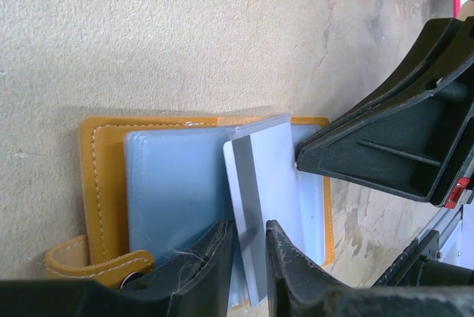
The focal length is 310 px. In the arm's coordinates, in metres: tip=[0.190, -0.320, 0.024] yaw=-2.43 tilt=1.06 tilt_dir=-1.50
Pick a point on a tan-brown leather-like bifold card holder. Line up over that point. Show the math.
Tan-brown leather-like bifold card holder: pixel (93, 256)
Where the gripper would land: (244, 226)
Error right in the image ≈ -0.064 m
Error up in the image ≈ -0.003 m
Image right, in the arm's axes = (cos(yaw), sin(yaw)) = (cos(-2.43), sin(-2.43)) = (-0.757, -0.653)
Image up, in the arm's axes = (-sin(yaw), cos(yaw)) = (0.653, -0.757)
Move = error right * image right + error up * image up = -0.064 * (-0.757, -0.653) + (-0.003) * (0.653, -0.757) = (0.046, 0.044) m
Target = tip + move = (0.190, -0.320) + (0.046, 0.044) = (0.236, -0.276) m
Distance to move = sqrt(0.046^2 + 0.044^2) = 0.064 m
Lined up already (within 0.02 m)? 0.064 >= 0.02, so no
